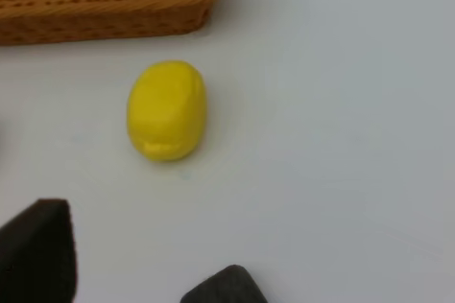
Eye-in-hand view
**Question:** How far are you from the lemon? Measure from the fingertips.
**Answer:** approximately 307 mm

